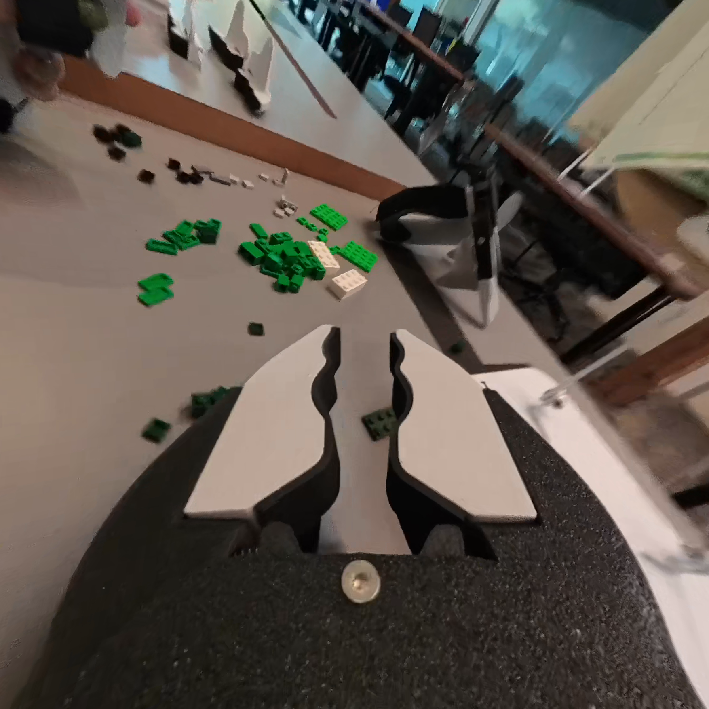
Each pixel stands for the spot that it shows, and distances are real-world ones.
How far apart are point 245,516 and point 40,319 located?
156mm

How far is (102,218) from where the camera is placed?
20.3cm

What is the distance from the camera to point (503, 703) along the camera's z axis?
0.125ft

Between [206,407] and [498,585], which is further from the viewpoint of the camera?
[206,407]

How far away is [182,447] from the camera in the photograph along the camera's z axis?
76 millimetres

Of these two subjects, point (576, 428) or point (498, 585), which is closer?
point (498, 585)

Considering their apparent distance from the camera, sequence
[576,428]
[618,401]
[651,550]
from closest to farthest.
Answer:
[651,550] → [576,428] → [618,401]

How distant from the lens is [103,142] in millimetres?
247

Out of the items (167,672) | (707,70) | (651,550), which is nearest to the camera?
(167,672)

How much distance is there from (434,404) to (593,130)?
210 millimetres

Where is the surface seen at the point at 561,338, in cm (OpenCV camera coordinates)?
(141.9, -11.2, 217.6)

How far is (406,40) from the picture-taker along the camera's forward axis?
230.7cm

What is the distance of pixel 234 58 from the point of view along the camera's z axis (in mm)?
387

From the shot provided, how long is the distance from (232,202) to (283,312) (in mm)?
123

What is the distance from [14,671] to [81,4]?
9.89 inches

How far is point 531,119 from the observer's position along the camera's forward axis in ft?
12.587

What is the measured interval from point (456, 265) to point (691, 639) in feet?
1.047

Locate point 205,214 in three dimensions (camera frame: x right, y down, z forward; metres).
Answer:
(-0.111, -0.105, 0.250)

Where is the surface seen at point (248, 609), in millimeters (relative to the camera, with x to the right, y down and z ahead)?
(-15, 36, 46)

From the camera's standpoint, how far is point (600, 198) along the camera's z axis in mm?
1953

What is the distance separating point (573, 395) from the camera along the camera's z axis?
33.6cm

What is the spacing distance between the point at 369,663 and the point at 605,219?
1.615 m

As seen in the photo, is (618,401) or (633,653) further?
(618,401)
